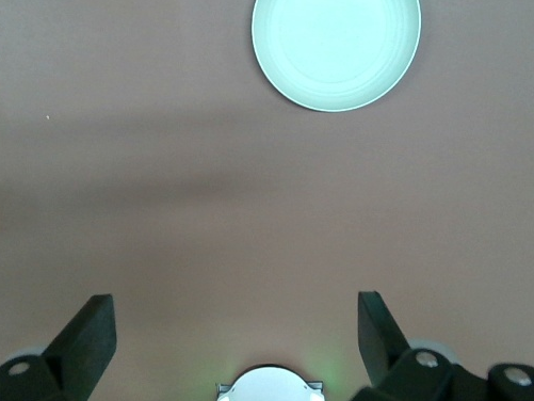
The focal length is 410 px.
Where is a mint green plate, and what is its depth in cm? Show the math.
Pixel: (336, 23)
Edge pixels: (252, 25), (420, 25)
Size in the image = 420 - 252 = 168 px
Physical size ≈ 22.6 cm
Distance from the camera = focal length * physical size / size in the image = 410 * 22.6 / 168 = 55.2 cm
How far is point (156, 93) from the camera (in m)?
0.598
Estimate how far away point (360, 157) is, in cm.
61.4
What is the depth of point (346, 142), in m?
0.609
